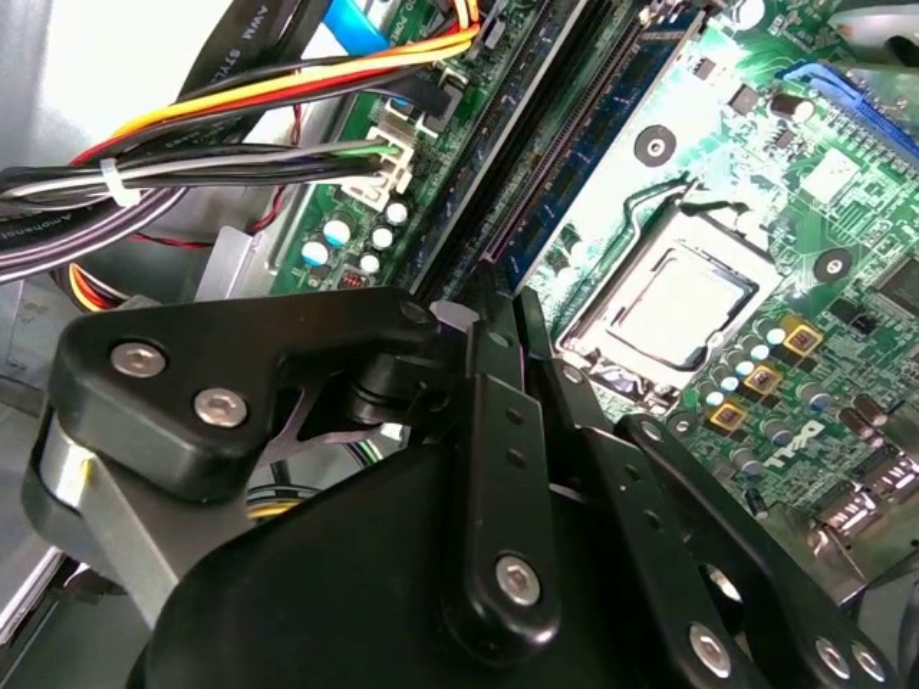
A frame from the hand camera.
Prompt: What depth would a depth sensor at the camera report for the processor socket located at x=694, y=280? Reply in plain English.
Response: 17.9 centimetres, roughly.

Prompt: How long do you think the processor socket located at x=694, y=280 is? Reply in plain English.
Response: I make the processor socket located at x=694, y=280 about 6.5 centimetres.

